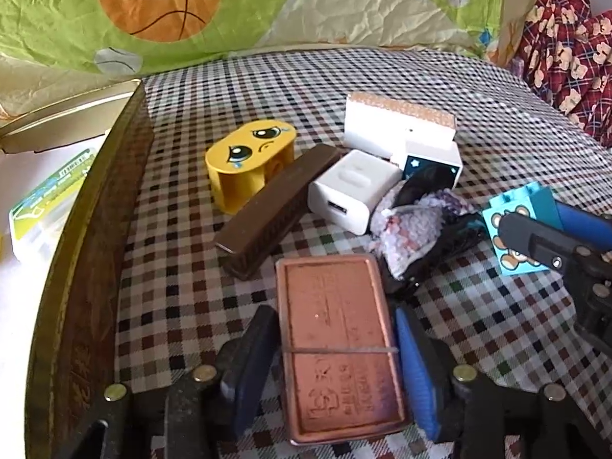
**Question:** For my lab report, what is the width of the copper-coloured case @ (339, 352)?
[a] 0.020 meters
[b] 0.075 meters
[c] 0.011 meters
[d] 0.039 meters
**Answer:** d

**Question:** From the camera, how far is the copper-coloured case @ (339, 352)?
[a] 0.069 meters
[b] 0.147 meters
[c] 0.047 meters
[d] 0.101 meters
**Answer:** d

